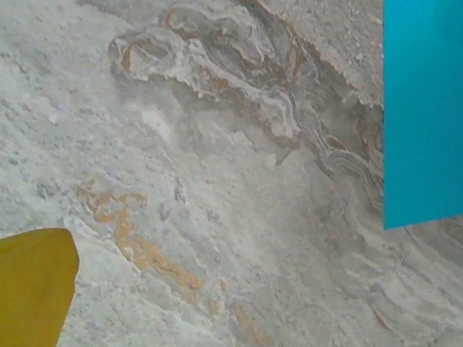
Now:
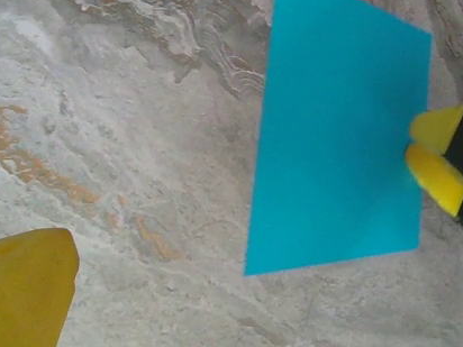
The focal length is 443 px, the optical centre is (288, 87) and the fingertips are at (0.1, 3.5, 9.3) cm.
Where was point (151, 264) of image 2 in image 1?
out of view
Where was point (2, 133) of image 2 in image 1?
[124, 220]
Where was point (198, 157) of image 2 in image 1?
[293, 239]
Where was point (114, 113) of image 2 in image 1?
[220, 198]
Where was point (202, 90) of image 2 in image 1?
[300, 171]
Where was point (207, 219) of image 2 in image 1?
[299, 303]
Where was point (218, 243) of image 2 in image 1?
[309, 328]
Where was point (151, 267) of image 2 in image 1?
out of view
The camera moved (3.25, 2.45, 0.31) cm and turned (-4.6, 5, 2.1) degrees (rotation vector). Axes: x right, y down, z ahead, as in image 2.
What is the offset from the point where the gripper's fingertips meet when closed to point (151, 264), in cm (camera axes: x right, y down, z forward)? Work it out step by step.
In image 1: out of view, so can't triangulate
Depth ≈ 21.3 cm
Right of the camera = (x − centre x) × depth / focal length = (151 − 288) × 21.3 / 443 = -6.6 cm
Down from the camera = (y − centre y) × depth / focal length = (264 − 87) × 21.3 / 443 = 8.5 cm
From the fingertips = (right, down, depth) − fingertips = (-6.6, 8.5, 21.3) − (0.1, 3.5, 9.3) = (-6.7, 5.0, 12.0) cm
Would closing now pinch that exact spot? no
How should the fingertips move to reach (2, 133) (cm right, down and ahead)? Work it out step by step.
In image 1: (124, 220)
Lens distortion: small
With the camera's turn undone = (124, 220) rotated by (4.6, -5, -2.1) degrees = (87, 193)
Shift in x = 87 − 2 = 85 px
Pixels from centre = 87 − 288 = -201 px
Depth = (focal length × move right − pixels from centre × move ahead) / shift = (443 × 3.25 − (-201) × 0.31) / 85 = (1439.75 − (-62.31)) / 85 = 1502.06 / 85 = 17.7 cm
Right of the camera ≈ -11.6 cm
Down from the camera ≈ 1.9 cm
From the fingertips = (right, down, depth) − fingertips = (-11.6, 1.9, 17.7) − (0.1, 3.5, 9.3) = (-11.7, -1.6, 8.4) cm
Would closing now pinch that exact spot? no
